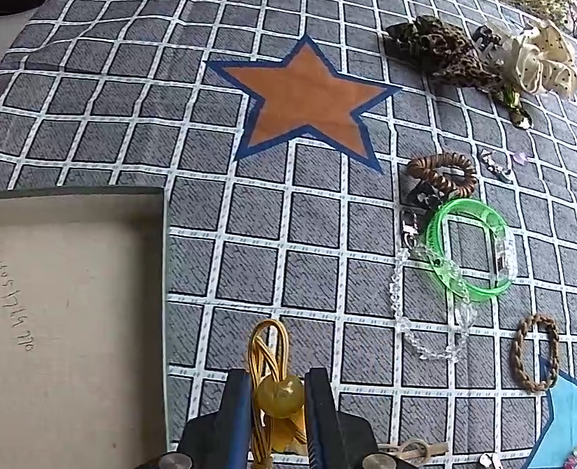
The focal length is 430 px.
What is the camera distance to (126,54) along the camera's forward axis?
0.325m

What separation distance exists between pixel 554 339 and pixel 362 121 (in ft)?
0.755

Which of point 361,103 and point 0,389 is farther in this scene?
point 361,103

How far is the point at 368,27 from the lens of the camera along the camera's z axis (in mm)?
407

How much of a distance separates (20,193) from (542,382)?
37.4 cm

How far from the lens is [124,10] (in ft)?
1.192

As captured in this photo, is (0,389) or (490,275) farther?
(490,275)

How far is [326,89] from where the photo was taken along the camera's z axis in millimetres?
348

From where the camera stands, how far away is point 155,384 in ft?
0.724

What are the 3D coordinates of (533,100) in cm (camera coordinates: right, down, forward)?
(27.6, -15.6, 41.6)

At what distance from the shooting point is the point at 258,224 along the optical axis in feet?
0.920

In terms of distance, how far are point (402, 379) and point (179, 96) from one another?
259 millimetres

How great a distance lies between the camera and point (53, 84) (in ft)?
0.999

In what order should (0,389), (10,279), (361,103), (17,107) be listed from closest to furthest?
(0,389) < (10,279) < (17,107) < (361,103)

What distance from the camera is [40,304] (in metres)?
0.226

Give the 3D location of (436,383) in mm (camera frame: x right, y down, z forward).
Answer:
(96, 94, 254)

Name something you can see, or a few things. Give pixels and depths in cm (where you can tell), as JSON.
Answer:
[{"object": "white tray", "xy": [8, 352], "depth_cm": 20.9}, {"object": "clear bead bracelet", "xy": [427, 331]}, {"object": "brown coil tie", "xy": [441, 170]}, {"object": "yellow bead cord ornament", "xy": [280, 395]}, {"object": "green bangle", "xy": [473, 247]}, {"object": "braided brown ring", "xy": [536, 363]}]

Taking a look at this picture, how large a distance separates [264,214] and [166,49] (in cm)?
17.7
